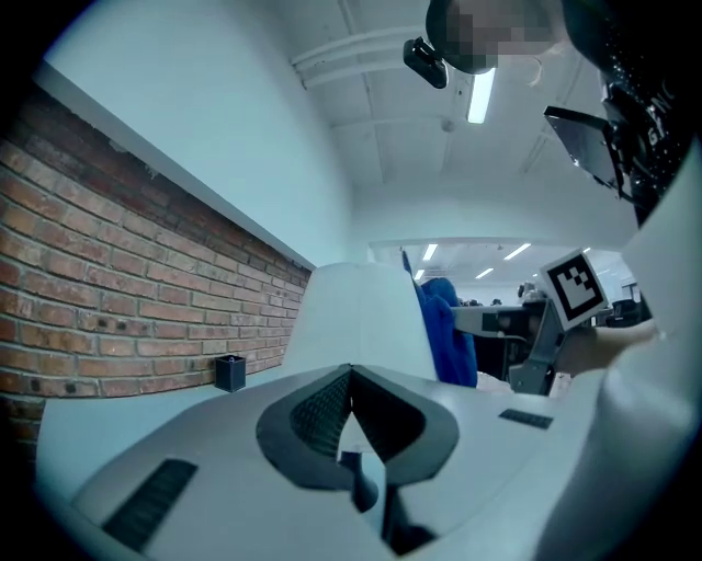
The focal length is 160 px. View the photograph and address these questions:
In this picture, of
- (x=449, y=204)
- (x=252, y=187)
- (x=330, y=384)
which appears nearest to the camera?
(x=330, y=384)

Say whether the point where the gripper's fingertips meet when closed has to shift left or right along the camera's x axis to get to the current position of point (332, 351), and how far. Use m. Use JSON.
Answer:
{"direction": "left", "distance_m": 0.023}

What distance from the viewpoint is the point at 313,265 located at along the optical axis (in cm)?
117.1

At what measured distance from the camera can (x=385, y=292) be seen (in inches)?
6.47

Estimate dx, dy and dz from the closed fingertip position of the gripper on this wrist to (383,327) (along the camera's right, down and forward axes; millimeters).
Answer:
(22, -13, 35)

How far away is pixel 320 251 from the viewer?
1.28m

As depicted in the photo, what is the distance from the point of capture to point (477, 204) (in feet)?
6.51

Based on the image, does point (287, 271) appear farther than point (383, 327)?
Yes

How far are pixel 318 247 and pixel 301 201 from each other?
0.37 m

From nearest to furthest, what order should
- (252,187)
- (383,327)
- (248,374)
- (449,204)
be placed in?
(383,327), (252,187), (248,374), (449,204)

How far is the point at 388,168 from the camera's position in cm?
226.0

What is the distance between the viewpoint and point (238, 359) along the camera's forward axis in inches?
21.18

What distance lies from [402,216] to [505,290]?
585.0 centimetres

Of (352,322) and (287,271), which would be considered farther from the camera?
(287,271)

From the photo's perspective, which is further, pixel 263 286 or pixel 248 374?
pixel 263 286

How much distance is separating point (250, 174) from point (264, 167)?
123 millimetres

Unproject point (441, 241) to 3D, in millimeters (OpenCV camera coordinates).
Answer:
(1304, -577, 2156)

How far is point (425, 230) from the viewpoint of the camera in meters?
2.11

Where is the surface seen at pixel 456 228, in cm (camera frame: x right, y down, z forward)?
(147.8, -74.2, 200.7)

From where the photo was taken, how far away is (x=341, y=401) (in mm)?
90

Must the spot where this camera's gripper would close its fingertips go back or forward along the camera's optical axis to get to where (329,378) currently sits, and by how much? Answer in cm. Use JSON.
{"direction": "back", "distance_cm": 2.1}

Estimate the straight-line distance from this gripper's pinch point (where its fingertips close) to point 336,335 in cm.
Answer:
4.0

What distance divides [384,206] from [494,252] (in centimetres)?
390.0

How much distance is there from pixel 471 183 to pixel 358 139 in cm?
186.9

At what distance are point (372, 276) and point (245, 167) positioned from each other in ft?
2.45

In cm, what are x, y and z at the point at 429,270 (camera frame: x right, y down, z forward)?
(265.3, -39.7, 522.1)

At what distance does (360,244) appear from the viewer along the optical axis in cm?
227.2
